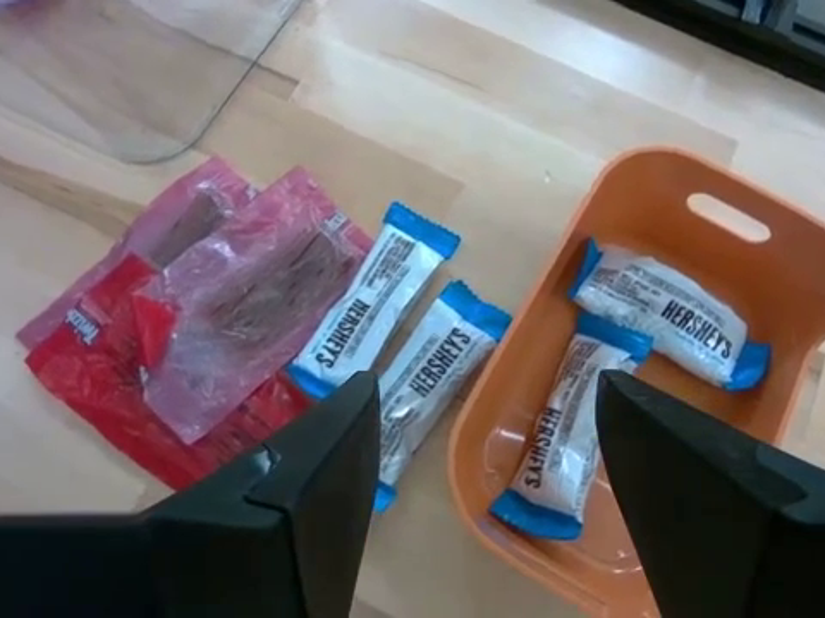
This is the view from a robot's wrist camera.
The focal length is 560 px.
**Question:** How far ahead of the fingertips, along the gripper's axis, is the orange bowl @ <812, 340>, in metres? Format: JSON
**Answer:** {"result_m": 0.094}

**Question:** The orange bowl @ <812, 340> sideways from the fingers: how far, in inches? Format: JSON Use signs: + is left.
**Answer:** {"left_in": -4.9}

